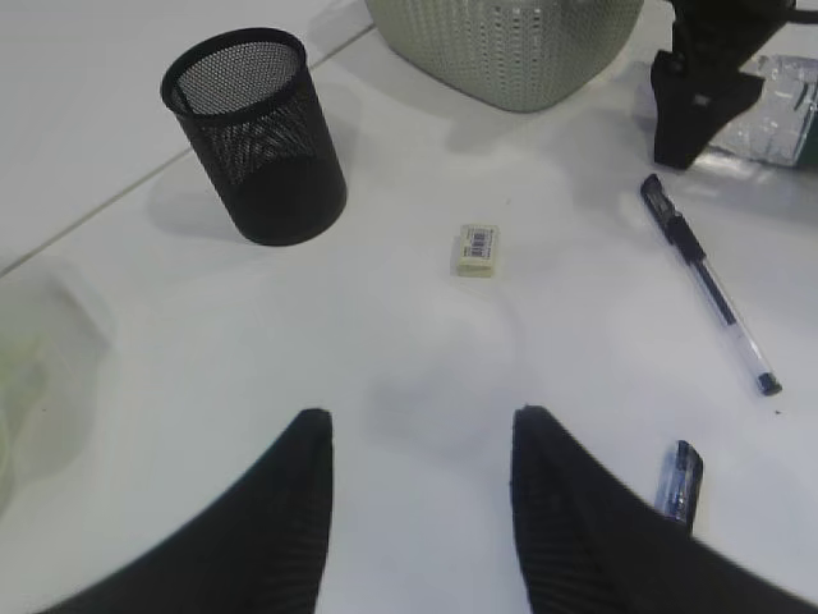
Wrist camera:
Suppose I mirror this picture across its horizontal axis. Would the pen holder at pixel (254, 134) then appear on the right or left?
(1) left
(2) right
(1)

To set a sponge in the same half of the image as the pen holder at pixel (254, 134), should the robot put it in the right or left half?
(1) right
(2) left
(2)

